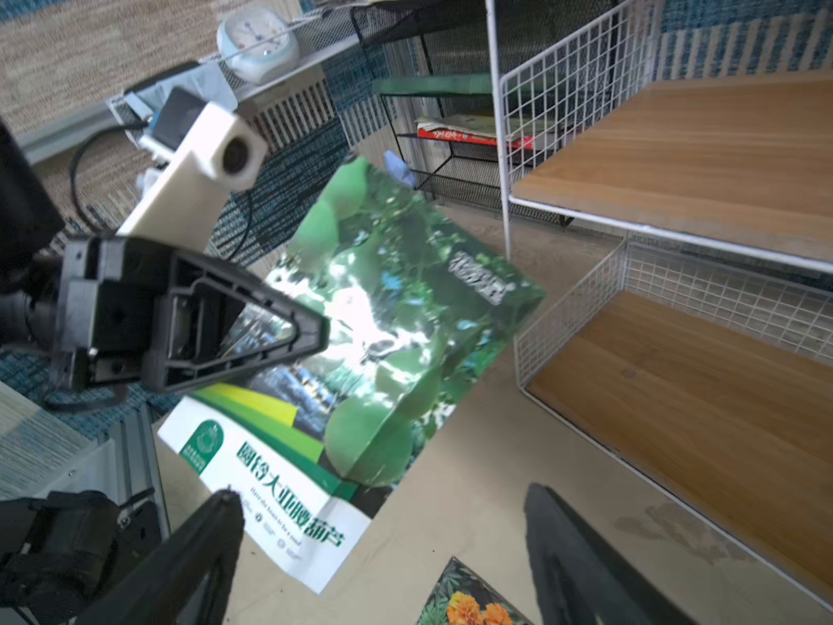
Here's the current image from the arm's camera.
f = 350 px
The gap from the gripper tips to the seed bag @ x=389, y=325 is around 8cm.
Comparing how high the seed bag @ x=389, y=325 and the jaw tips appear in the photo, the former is higher.
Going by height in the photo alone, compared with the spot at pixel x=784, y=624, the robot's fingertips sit higher.
